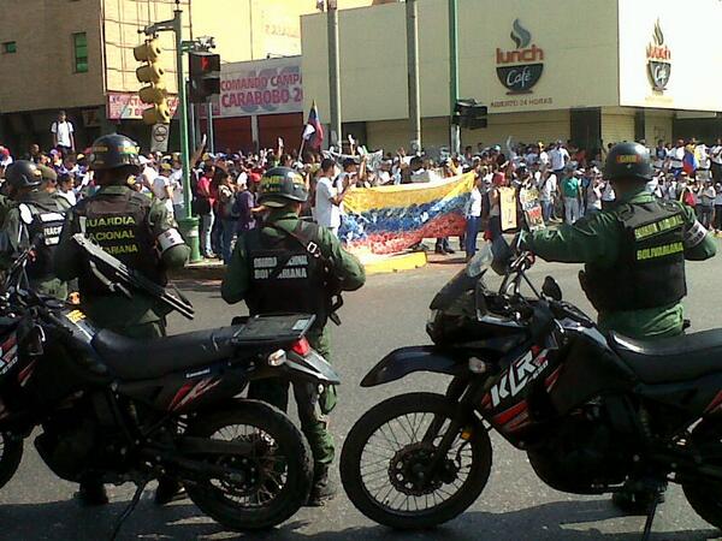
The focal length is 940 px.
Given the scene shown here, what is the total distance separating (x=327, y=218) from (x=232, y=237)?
2075 millimetres

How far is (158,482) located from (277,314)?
3.70 ft

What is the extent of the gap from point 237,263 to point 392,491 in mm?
1379

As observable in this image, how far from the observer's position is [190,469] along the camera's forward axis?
4336 mm

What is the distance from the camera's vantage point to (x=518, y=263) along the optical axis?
4.16m

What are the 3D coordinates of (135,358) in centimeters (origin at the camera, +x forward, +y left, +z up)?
(435, 104, -41)

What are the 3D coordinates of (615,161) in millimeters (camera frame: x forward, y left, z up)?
(4691, -1268, 542)

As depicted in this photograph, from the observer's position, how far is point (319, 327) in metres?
4.91

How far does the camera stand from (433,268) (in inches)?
583

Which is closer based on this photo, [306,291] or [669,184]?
[306,291]

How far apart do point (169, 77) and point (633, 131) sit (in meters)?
18.5

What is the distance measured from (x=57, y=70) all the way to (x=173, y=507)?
1422 inches

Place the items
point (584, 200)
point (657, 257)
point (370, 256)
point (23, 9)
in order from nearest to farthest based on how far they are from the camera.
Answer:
point (657, 257)
point (370, 256)
point (584, 200)
point (23, 9)

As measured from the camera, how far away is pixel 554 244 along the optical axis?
4.37m

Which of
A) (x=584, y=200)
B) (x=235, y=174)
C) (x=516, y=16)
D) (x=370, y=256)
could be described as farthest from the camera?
(x=516, y=16)

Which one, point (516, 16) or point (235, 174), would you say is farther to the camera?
point (516, 16)

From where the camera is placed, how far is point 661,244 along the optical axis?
179 inches

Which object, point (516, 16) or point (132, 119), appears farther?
point (132, 119)

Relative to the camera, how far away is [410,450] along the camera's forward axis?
434 centimetres

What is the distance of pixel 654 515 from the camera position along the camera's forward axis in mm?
4164

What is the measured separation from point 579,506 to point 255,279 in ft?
6.52

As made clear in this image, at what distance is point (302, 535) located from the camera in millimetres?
4445

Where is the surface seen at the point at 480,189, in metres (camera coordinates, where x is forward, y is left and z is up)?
(17.83, -2.27, 1.54)
